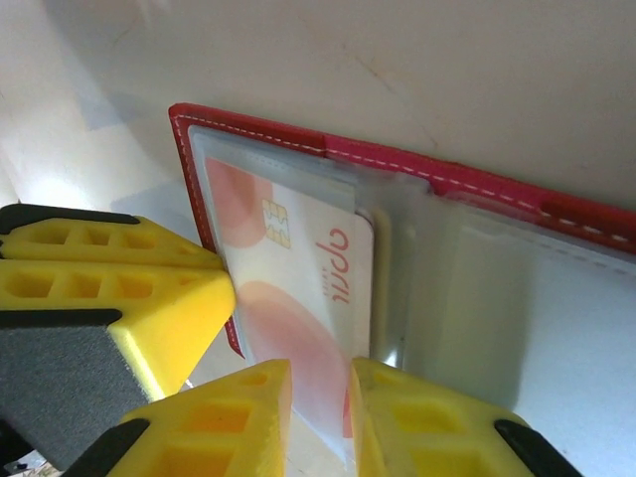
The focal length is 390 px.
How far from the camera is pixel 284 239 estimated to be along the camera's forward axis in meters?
0.095

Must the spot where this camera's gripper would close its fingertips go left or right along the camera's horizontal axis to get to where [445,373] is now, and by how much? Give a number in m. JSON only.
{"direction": "right", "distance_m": 0.026}

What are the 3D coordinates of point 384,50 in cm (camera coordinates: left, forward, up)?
(-1.1, 6.6, 3.2)

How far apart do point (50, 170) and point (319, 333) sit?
12.14 inches

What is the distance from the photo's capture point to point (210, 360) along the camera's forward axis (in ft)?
0.697

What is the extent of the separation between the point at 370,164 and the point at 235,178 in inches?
1.47

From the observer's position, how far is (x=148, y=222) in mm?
135

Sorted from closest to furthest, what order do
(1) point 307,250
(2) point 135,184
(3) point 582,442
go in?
(3) point 582,442 < (1) point 307,250 < (2) point 135,184

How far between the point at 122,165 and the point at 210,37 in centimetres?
10.7

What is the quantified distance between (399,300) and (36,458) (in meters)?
0.116

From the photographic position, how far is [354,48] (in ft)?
0.228

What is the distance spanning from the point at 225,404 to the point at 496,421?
0.047 m

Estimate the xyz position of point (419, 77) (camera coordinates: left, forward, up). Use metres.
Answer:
(-0.017, 0.063, 0.026)

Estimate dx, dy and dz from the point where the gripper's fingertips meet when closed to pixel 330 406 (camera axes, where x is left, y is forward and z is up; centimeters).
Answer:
(-0.3, 2.0, -1.6)

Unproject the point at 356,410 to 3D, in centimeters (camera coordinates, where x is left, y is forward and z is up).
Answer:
(-0.9, 8.2, -3.6)

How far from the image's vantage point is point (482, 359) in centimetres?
7.4

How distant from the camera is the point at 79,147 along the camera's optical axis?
22.3 cm

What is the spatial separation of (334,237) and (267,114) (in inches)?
1.38

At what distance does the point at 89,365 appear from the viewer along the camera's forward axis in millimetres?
96

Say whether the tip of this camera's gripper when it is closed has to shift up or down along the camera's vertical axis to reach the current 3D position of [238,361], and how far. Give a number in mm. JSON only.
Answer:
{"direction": "down", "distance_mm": 23}

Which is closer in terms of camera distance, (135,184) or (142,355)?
(142,355)

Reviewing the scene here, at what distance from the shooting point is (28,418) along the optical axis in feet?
0.321

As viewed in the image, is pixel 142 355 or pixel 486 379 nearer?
pixel 486 379

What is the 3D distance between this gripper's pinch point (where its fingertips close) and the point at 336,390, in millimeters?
17

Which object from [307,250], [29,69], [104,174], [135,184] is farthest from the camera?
[29,69]

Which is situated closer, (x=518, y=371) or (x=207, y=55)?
(x=518, y=371)

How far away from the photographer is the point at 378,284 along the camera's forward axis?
0.081 m
